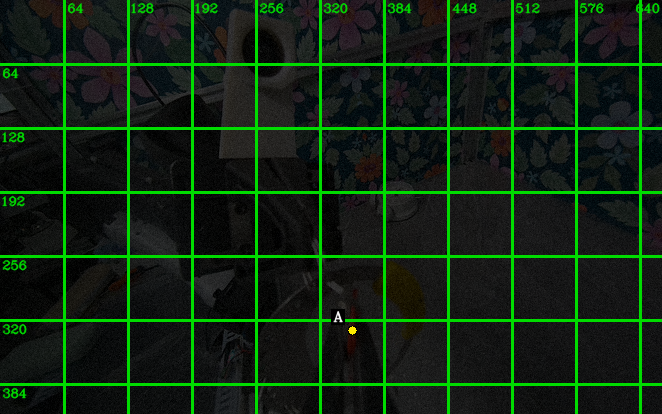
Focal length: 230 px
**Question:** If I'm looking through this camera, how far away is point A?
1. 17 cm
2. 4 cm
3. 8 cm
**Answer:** 3

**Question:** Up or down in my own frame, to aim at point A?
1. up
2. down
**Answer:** 1

